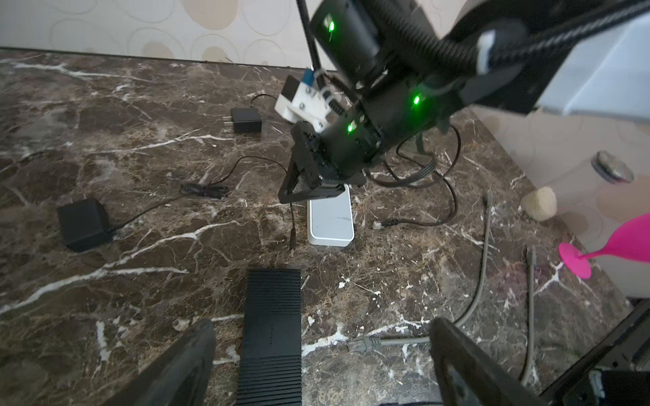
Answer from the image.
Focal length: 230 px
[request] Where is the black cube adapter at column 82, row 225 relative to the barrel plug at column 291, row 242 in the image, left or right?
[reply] Left.
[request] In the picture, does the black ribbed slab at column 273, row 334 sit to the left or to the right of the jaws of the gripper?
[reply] Left.
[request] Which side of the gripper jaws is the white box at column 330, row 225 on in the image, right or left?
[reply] Right.
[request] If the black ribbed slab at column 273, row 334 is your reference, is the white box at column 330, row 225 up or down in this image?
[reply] Up.
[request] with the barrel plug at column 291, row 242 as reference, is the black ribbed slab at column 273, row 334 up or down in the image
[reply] Down.
